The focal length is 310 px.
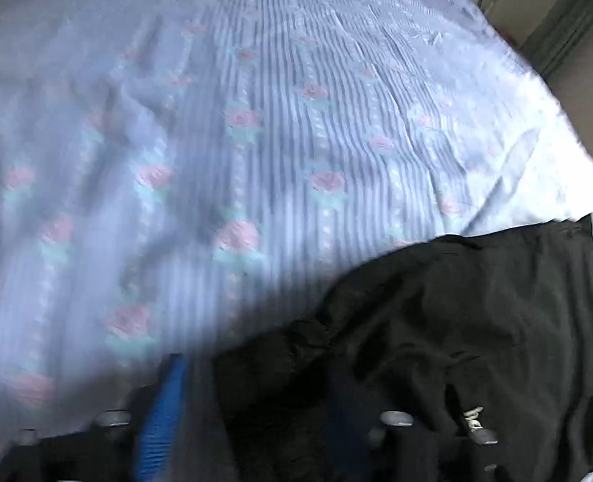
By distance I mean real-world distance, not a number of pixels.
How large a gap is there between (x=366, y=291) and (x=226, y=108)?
0.139 metres

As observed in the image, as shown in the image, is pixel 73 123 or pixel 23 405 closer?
pixel 23 405

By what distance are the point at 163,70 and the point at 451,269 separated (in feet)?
0.759

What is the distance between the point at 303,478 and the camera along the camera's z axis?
10.2cm

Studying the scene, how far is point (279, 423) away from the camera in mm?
111

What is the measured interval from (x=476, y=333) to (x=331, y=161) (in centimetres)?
13.0

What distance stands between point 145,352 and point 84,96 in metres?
0.183

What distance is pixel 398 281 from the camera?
0.146 m

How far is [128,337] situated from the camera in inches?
4.49

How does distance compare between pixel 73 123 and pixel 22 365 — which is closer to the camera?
pixel 22 365

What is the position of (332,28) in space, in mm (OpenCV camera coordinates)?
(47, -233, 279)

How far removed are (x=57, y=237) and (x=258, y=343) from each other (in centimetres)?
11.4

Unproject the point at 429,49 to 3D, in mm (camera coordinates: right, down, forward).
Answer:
(189, -267, 338)

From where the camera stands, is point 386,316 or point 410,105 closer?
point 386,316

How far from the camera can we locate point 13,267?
109 mm

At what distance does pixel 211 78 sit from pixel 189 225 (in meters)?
0.121

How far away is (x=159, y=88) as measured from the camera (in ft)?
0.588

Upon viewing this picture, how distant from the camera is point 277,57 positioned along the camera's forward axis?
0.731ft

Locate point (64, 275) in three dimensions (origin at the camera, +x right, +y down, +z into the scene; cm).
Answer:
(-10.9, 1.3, 11.6)

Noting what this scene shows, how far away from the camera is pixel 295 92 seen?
20.5 cm

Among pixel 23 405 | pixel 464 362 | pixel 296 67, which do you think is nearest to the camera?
pixel 23 405

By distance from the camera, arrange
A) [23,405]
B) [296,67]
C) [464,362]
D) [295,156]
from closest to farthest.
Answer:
[23,405] → [464,362] → [295,156] → [296,67]

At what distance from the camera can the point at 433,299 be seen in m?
0.145
